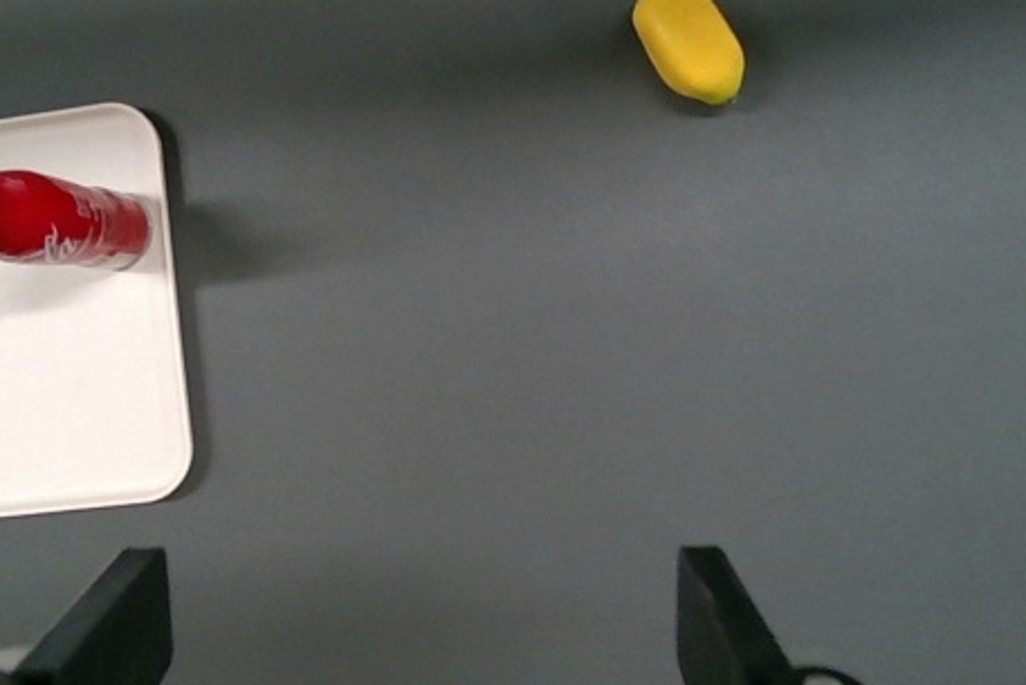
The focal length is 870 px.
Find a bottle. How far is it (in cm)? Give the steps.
Position in the image: (37, 218)
Endpoints: (16, 261), (22, 172)
Apparent size = √((22 - 16)² + (261 - 172)²) = 89 px
Actual size ≈ 4.9 cm
Distance = focal length × actual size / apparent size = 870 × 4.9 / 89 = 47.9 cm
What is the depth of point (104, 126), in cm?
59.0
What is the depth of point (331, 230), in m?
0.57
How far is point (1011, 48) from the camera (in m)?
0.55
